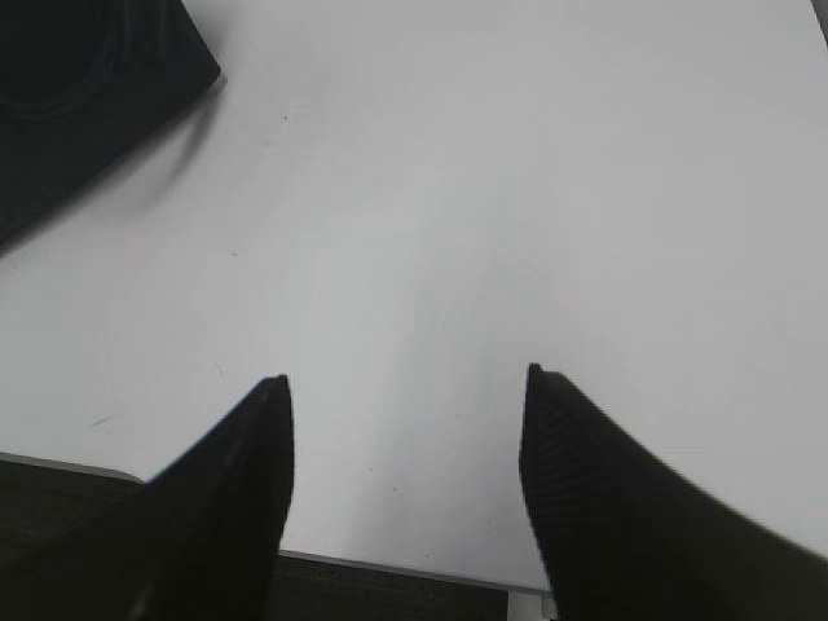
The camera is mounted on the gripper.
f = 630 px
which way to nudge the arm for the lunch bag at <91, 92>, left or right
left
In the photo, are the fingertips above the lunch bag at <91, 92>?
no
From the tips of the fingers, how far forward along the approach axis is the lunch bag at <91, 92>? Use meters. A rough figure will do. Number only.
0.29
